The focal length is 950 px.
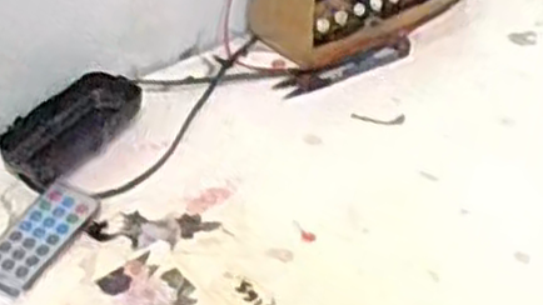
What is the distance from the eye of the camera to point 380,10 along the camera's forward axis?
74.4 centimetres

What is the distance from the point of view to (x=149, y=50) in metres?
0.706

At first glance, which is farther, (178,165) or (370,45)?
(370,45)

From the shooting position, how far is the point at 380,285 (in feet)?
1.834

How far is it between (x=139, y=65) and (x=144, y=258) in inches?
7.42

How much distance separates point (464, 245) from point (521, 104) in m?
0.149

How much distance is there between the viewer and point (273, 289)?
1.823 feet

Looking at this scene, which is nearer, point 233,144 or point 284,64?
point 233,144

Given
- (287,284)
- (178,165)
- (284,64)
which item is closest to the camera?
(287,284)

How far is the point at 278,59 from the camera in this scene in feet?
2.384

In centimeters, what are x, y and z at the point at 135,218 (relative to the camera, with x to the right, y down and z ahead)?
(-8.5, 4.1, 59.5)

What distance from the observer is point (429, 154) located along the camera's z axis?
0.644 m

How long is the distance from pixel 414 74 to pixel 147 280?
0.886 ft

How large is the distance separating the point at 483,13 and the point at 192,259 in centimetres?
34.0

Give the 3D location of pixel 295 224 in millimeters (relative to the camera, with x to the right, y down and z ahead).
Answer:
(14, 44, 597)

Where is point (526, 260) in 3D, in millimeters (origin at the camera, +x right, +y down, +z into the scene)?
(145, 61, 575)

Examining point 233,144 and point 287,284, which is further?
point 233,144

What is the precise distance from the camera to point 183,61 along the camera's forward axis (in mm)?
721

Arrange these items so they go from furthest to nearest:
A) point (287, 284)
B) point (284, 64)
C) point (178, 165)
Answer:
point (284, 64)
point (178, 165)
point (287, 284)

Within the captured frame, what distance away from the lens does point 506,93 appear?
69.6 cm

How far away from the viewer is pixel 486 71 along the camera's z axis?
714mm

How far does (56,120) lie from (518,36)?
35.9 centimetres

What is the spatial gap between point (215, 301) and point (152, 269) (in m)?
0.045
